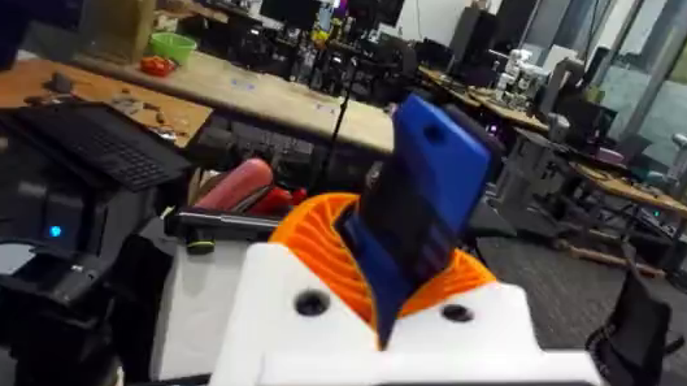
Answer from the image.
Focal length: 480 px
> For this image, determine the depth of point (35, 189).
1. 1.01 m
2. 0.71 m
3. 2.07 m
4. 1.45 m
4
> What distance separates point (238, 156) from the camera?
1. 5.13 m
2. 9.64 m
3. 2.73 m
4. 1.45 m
3
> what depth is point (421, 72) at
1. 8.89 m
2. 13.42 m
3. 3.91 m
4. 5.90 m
4
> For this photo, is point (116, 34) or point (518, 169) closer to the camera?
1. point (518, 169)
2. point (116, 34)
2
